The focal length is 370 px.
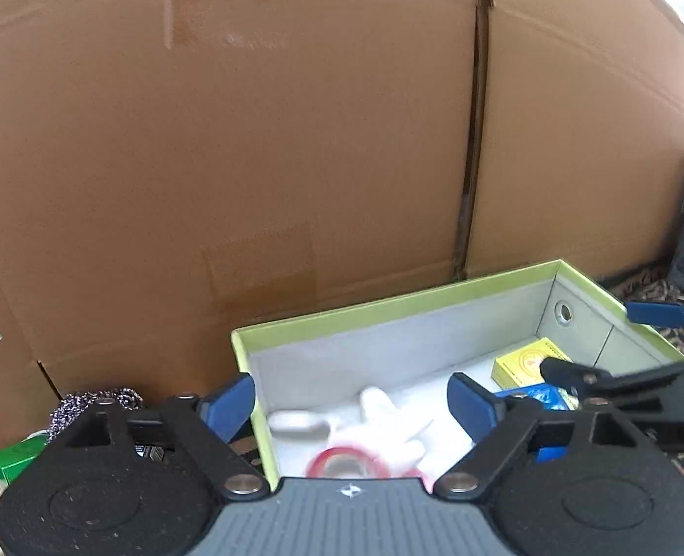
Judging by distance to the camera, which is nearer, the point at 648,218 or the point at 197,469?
the point at 197,469

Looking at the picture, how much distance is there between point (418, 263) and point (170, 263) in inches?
6.91

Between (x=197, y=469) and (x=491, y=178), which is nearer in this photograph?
(x=197, y=469)

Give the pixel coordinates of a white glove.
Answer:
[390,428]

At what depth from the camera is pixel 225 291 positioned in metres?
0.218

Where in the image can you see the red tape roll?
[348,464]

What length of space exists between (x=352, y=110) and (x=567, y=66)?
0.204 metres

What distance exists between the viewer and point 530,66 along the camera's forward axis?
8.50 inches

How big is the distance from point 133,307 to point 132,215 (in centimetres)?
5.8

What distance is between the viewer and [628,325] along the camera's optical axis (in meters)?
0.210

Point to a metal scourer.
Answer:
[69,410]

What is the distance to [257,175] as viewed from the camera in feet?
0.635

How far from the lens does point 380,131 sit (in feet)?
0.688

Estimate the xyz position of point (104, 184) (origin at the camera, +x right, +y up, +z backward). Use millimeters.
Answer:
(-125, 50, -158)

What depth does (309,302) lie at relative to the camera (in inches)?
9.74

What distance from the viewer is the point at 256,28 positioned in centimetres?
15.2

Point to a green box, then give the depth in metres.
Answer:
(405, 300), 0.236 metres

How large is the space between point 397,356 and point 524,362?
10.6 cm

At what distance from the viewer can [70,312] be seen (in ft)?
0.580

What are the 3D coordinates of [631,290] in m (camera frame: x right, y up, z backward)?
(0.432, -0.016, -0.417)
